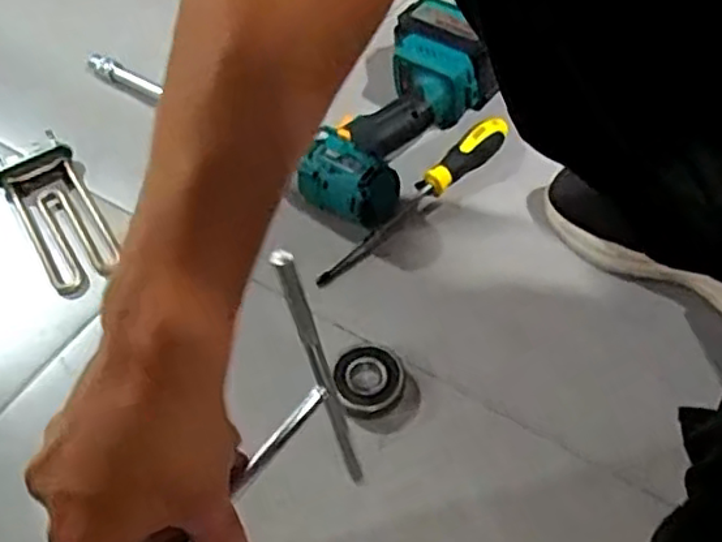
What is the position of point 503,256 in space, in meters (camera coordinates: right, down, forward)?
(0.128, -0.013, 0.685)

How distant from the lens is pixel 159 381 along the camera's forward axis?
25.2 cm

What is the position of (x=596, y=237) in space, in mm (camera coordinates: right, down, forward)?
(205, -29, 665)

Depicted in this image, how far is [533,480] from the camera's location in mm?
572

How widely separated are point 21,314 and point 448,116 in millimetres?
437

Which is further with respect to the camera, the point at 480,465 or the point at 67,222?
the point at 67,222

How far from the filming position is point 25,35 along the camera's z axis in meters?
0.98

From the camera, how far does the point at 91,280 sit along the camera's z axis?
26.73 inches

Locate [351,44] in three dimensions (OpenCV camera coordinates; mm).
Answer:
(-3, -72, 242)

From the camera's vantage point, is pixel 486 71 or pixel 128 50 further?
pixel 128 50

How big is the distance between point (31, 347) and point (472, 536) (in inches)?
15.71

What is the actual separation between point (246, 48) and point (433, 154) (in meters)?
0.56

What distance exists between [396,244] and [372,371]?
0.13m

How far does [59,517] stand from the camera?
267 millimetres

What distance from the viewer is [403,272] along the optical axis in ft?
2.21

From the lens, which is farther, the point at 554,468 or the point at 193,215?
the point at 554,468

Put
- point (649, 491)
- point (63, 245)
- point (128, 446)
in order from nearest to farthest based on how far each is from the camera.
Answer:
point (128, 446), point (649, 491), point (63, 245)

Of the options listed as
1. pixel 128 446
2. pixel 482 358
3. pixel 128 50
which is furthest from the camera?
pixel 128 50

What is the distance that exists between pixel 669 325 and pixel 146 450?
0.49 metres

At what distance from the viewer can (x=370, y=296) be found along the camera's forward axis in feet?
2.16

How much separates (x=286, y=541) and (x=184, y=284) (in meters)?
0.35

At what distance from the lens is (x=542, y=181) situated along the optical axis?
0.72 metres

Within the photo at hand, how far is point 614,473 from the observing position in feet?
1.87
